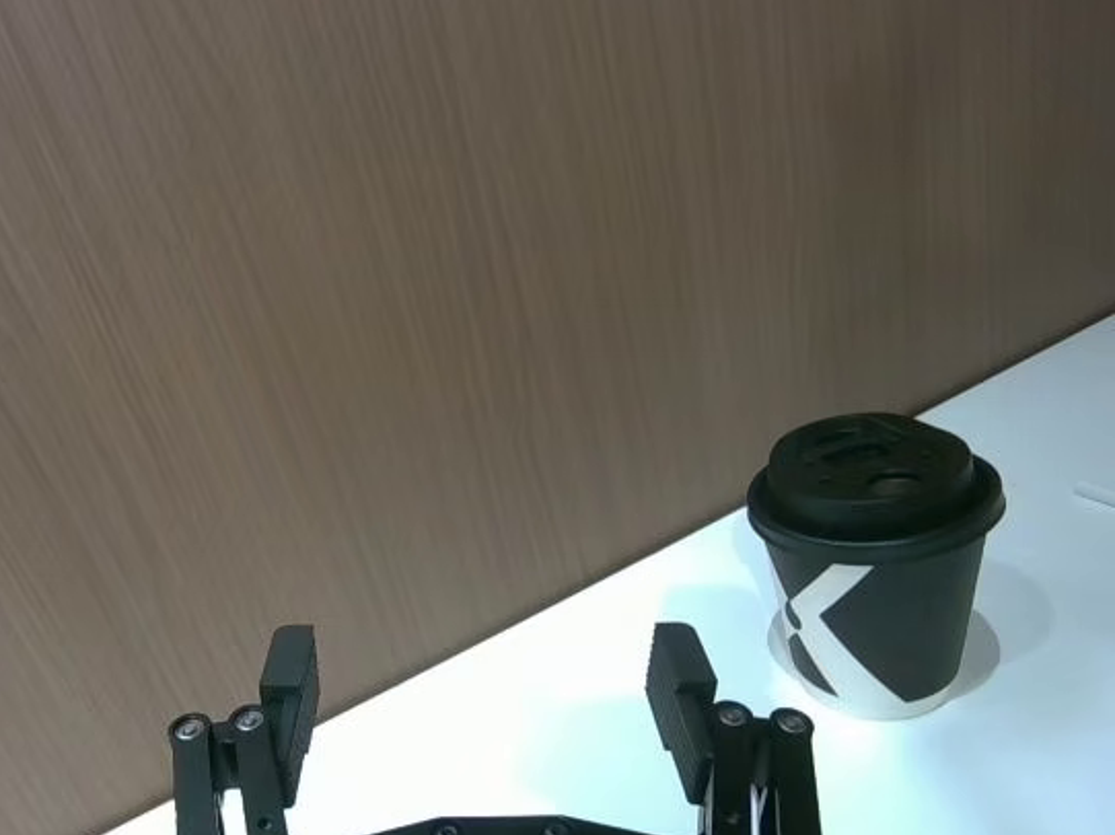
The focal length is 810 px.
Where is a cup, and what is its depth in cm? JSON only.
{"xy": [875, 506], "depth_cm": 28.7}
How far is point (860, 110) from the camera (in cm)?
46.1
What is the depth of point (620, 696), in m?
0.39
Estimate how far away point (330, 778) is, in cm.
39.3
